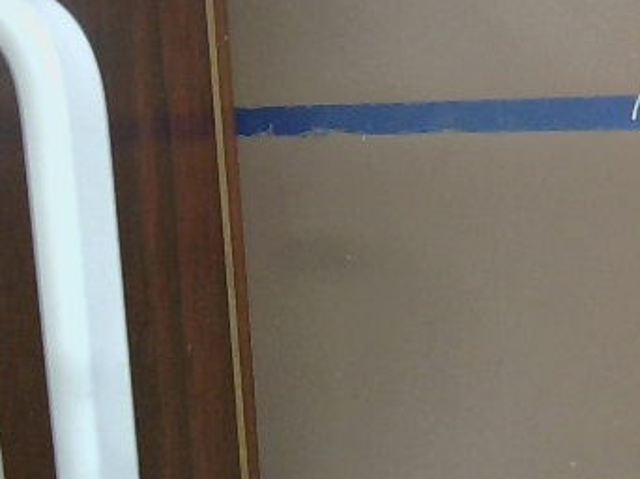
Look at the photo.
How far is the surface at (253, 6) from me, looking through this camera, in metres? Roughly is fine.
0.28 metres
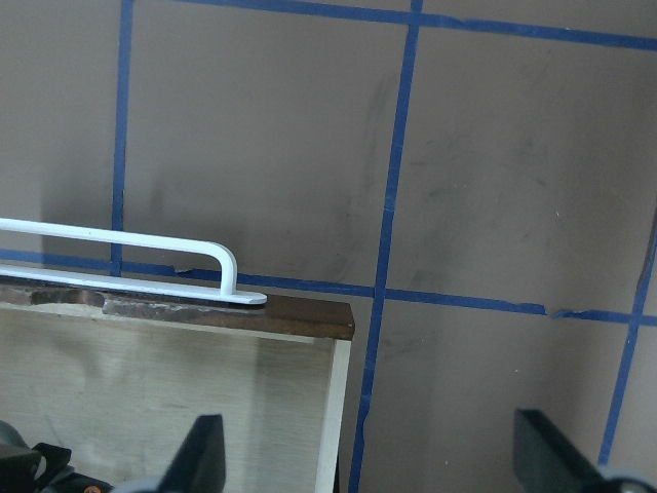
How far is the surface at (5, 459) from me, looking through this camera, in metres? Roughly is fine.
0.22 metres
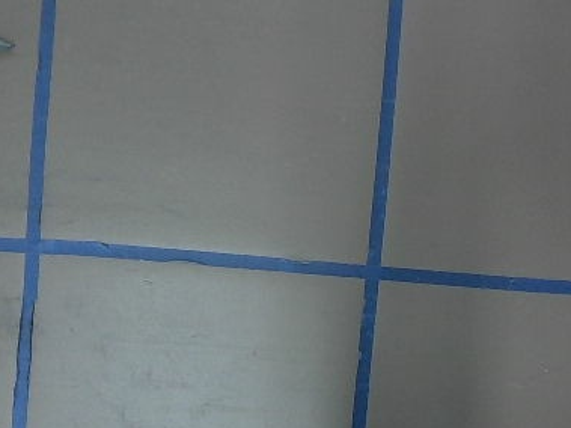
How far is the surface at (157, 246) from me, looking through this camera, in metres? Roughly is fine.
0.50 metres
